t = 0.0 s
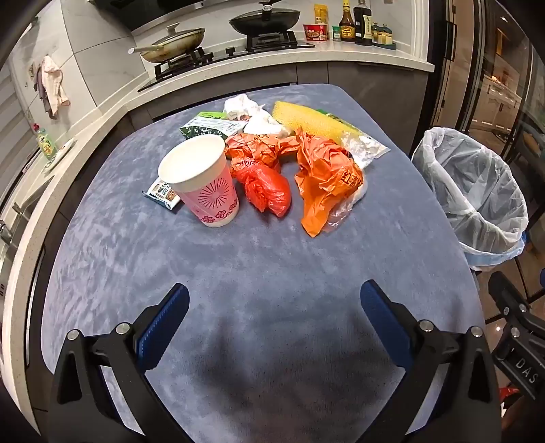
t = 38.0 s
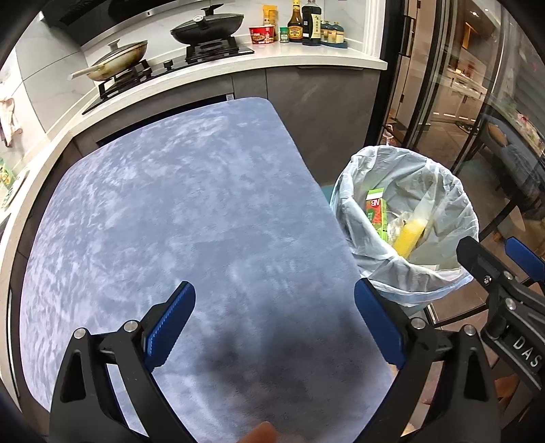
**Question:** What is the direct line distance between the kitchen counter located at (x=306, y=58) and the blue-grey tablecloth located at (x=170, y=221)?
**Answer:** 0.69 meters

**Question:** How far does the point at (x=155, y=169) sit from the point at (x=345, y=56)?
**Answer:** 0.76 meters

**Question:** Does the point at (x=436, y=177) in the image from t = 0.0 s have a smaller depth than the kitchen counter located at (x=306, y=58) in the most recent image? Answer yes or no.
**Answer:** yes

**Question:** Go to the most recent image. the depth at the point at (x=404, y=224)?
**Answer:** 0.37 meters

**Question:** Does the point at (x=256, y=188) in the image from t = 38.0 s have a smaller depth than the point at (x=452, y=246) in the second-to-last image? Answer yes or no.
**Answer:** no

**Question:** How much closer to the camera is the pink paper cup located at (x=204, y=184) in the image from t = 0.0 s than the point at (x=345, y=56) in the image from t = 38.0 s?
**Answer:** 0.41 meters

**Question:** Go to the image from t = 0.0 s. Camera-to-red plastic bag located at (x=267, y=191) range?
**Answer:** 0.21 meters

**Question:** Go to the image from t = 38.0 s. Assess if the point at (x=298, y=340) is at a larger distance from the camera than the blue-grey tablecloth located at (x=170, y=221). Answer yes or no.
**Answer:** no

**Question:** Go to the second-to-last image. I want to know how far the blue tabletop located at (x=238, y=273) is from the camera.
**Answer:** 0.19 meters

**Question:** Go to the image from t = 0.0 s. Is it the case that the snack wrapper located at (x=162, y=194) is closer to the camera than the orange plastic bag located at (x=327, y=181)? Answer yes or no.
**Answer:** no

